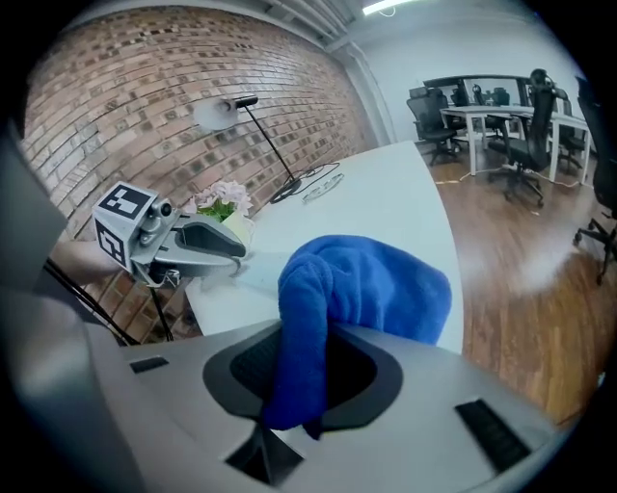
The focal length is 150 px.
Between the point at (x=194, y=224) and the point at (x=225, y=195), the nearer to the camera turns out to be the point at (x=194, y=224).
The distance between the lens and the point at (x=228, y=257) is 163 millimetres.
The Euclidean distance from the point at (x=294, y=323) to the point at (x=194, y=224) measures 197 millimetres.
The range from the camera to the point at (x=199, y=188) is 428 millimetres.
